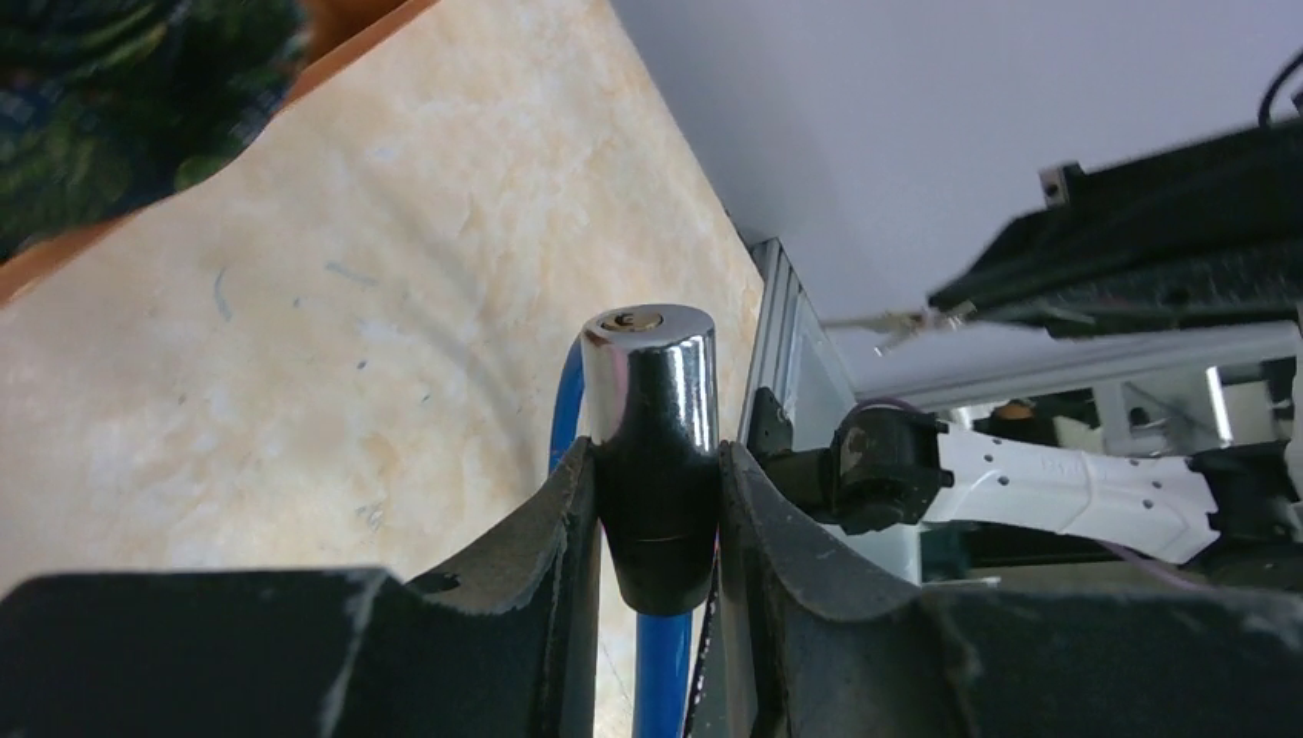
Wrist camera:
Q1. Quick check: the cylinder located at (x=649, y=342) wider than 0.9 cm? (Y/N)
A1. Y

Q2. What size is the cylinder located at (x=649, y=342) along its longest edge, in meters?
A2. 0.061 m

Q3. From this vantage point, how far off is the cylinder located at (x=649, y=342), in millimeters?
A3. 110 mm

